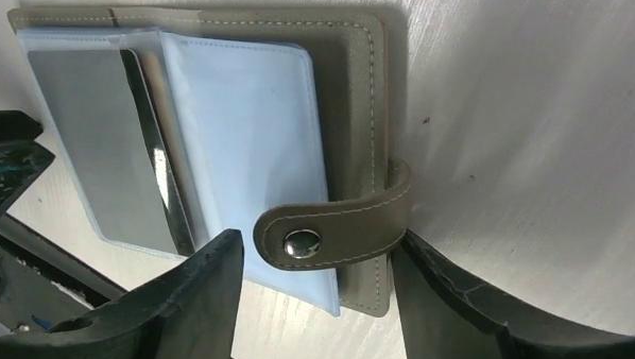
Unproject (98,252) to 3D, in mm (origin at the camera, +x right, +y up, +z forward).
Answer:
(-123, -41, 257)

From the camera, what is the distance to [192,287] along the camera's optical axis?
9.5 centimetres

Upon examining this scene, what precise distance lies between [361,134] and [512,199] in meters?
0.045

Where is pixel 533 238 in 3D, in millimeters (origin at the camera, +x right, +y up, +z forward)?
(61, -17, 128)

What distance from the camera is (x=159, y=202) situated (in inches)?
7.28

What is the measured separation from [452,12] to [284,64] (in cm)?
4.7

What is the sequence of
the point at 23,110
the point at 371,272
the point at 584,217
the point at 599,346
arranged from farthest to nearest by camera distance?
the point at 23,110 > the point at 371,272 > the point at 584,217 > the point at 599,346

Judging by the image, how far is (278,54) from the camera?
0.128 metres

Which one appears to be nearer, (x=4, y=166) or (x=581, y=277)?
(x=581, y=277)

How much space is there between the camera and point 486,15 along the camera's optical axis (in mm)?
107

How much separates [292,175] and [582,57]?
8.4 centimetres

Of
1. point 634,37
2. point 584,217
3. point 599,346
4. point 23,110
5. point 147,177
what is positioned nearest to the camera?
point 599,346

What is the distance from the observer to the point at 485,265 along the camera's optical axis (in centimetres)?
14.0

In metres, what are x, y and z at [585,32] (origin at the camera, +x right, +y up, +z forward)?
(0.058, 0.032, 0.099)

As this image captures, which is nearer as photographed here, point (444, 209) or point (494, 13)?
point (494, 13)

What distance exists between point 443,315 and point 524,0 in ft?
0.233

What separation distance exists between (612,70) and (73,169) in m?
0.203

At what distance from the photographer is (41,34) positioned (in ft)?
0.561

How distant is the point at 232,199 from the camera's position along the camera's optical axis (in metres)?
0.164

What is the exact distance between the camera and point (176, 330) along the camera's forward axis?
0.270ft

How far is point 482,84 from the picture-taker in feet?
0.376

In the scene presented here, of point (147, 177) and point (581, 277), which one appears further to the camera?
point (147, 177)

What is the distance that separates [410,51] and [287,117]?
0.131 ft
